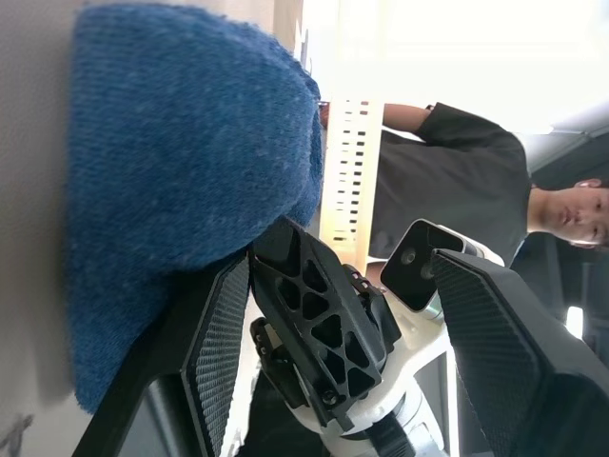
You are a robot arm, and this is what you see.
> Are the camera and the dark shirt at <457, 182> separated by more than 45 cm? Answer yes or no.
Yes.
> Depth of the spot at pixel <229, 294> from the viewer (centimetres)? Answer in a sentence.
Measured from the camera, the spot at pixel <229, 294> is 8.1 cm away.
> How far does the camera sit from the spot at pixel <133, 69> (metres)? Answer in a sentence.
The spot at pixel <133, 69> has a depth from the camera of 0.065 m.
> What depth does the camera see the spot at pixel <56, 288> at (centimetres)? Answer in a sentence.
The camera sees the spot at pixel <56, 288> at a depth of 6.7 cm.
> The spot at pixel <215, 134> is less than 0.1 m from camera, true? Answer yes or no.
Yes.
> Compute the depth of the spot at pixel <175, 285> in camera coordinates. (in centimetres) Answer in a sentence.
The camera sees the spot at pixel <175, 285> at a depth of 7.9 cm.
